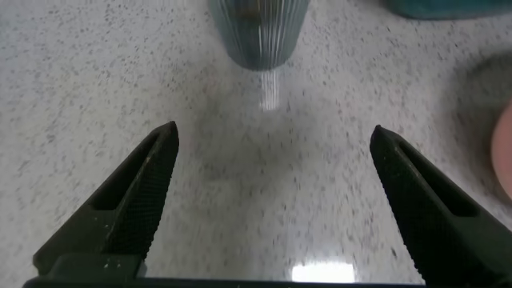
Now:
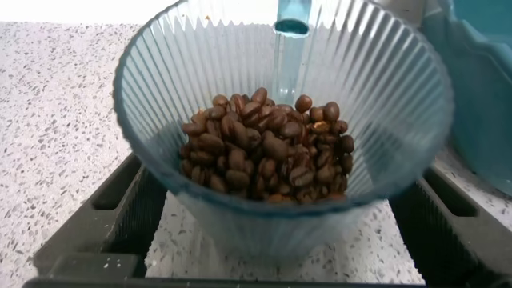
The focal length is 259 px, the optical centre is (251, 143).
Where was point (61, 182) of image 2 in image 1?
[132, 44]
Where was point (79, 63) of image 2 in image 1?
out of view
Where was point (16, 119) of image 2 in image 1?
[81, 6]
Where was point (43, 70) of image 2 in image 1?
out of view
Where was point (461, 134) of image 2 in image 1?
out of view
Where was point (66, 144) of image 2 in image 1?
[125, 19]
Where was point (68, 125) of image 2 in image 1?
[119, 6]
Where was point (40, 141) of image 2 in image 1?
[106, 19]
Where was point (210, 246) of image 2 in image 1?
[231, 66]
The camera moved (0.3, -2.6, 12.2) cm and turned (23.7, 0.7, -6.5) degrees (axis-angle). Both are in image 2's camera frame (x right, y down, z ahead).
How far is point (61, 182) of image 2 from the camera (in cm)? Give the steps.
In image 1: (132, 44)
Lens distortion: small
With the camera's turn undone = (132, 44) rotated by (-23.7, -0.7, 6.5) degrees = (142, 143)
Disparity in x = 142 - 61 = 81 px
Pixels from centre = 142 - 251 = -109 px
Depth = (focal length · move right - pixels from centre · move ahead) / disparity = (259 · 0.3 - (-109) · 12.2) / 81 = (77.7 - (-1329.8)) / 81 = 1407.5 / 81 = 17.4 cm
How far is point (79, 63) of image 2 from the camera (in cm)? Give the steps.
In image 1: out of view, so can't triangulate
Estimated depth ≈ 23.4 cm
